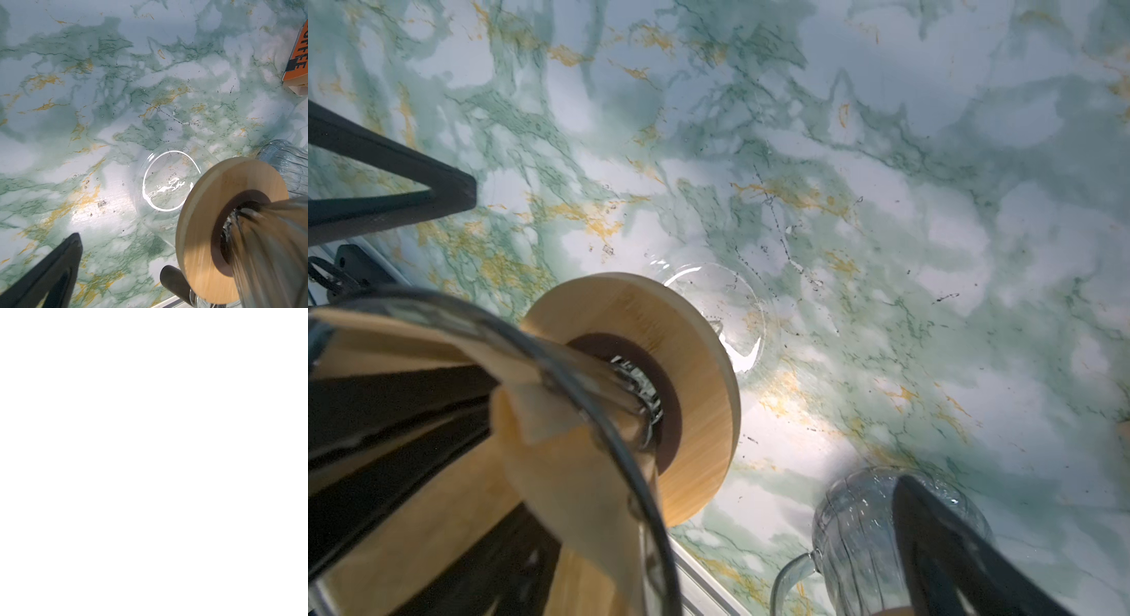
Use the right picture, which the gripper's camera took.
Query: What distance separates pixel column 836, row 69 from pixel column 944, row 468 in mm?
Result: 244
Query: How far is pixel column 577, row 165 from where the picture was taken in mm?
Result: 254
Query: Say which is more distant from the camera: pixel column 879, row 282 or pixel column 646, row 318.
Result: pixel column 879, row 282
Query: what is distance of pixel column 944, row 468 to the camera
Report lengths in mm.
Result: 224
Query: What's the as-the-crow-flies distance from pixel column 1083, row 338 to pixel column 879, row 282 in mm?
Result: 111
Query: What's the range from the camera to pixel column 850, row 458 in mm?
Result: 241
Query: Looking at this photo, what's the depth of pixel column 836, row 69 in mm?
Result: 192
